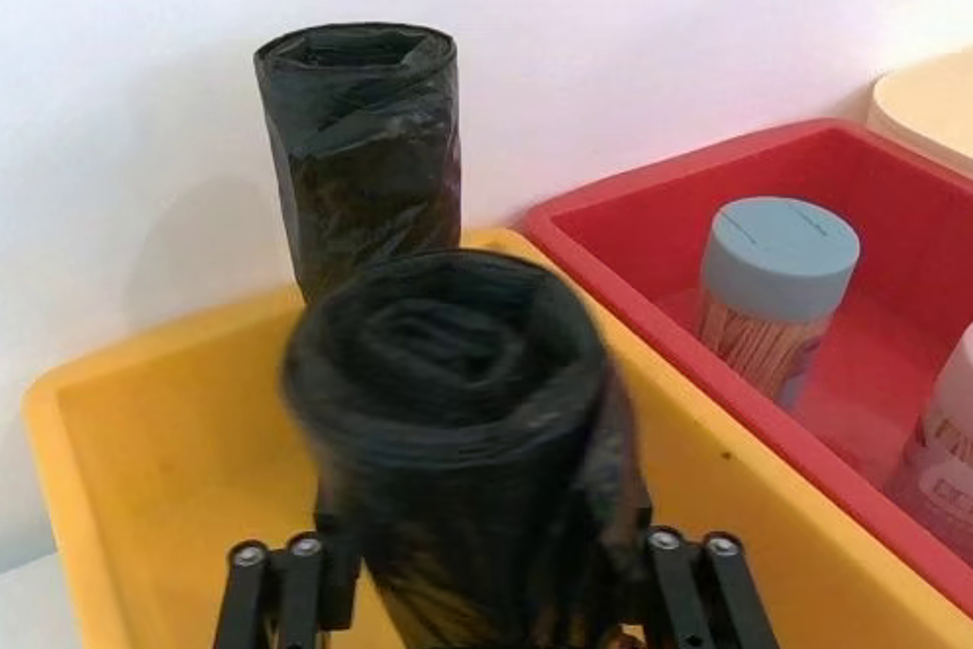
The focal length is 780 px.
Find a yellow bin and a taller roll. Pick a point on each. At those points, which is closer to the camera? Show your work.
Yellow bin: at (126, 499), depth: about 26.7 cm
Taller roll: at (361, 146), depth: about 17.5 cm
Compare the depths: 17.5 < 26.7
Answer: taller roll
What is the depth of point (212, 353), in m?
0.255
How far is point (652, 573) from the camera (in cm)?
14.4
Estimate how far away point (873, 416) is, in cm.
32.0
